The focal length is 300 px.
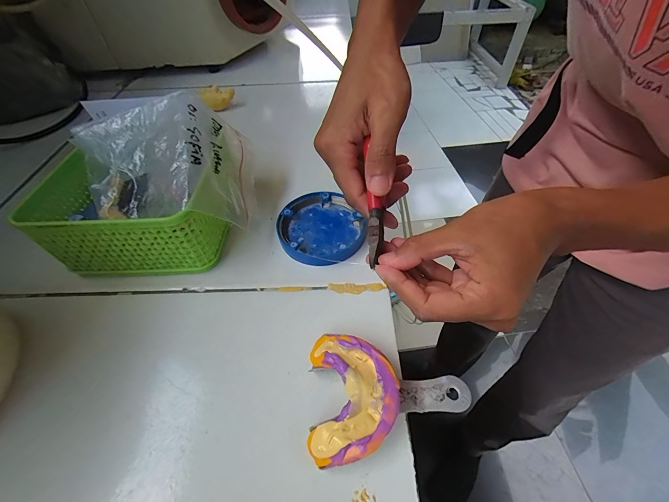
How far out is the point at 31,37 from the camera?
41.3 centimetres

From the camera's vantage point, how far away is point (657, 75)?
184 millimetres

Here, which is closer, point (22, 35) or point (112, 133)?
point (112, 133)

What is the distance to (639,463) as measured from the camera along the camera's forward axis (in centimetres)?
87.6

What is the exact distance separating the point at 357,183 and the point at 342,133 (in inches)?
1.49

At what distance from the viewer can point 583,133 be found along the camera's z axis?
1.178ft

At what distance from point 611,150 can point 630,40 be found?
19.0cm

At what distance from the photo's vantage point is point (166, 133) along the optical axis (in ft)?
0.76

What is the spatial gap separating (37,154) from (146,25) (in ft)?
1.21

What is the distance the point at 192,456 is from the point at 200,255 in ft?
0.91

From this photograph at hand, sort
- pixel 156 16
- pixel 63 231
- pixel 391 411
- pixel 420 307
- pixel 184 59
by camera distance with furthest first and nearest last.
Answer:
pixel 184 59, pixel 156 16, pixel 63 231, pixel 420 307, pixel 391 411

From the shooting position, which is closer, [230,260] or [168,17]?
[230,260]

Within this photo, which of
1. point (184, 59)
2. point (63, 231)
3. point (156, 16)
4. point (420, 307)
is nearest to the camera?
point (420, 307)

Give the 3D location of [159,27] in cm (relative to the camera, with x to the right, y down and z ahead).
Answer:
(-38.0, -48.7, 65.0)

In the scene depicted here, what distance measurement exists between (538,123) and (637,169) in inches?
4.39

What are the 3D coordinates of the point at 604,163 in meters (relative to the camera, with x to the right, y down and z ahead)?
(0.311, -0.101, 0.344)

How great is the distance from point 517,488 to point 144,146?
110.5 cm

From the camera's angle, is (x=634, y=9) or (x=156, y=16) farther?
(x=156, y=16)

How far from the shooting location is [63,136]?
42.4 centimetres

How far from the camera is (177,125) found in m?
0.23

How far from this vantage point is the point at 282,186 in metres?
0.34

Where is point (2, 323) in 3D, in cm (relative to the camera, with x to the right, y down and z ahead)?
(-22.9, 5.0, 20.6)

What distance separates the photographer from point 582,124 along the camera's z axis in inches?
14.04
